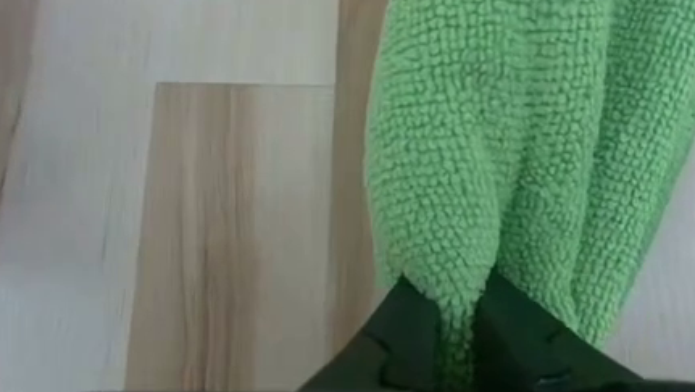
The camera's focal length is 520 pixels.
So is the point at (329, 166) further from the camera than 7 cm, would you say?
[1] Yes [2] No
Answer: 1
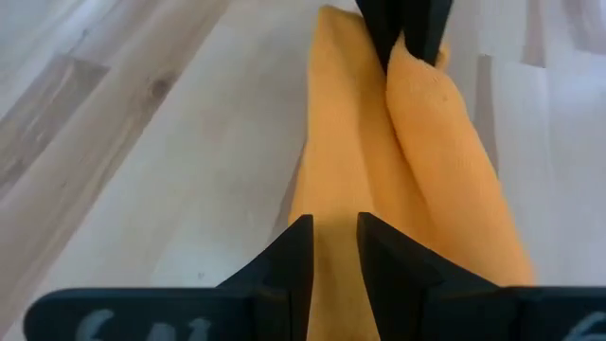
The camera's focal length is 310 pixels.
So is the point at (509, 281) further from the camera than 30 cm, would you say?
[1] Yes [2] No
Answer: 2
